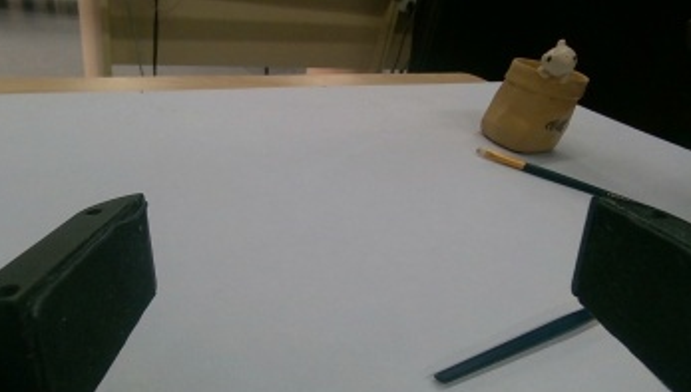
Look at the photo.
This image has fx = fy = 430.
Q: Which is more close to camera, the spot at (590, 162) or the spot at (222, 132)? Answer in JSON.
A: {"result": "spot at (222, 132)"}
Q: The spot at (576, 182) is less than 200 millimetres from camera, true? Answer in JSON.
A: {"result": false}
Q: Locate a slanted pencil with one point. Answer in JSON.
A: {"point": [552, 176]}
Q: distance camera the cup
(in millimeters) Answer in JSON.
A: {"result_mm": 419}
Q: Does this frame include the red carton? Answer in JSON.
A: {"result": false}
